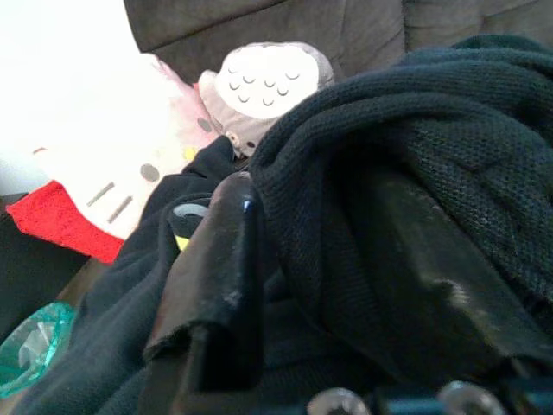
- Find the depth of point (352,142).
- 78 millimetres
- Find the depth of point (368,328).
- 77 millimetres
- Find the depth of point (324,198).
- 85 millimetres
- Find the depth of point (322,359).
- 92 millimetres
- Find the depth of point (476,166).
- 67 millimetres
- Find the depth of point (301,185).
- 77 millimetres
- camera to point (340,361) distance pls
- 91 millimetres
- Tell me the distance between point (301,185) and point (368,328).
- 35 millimetres
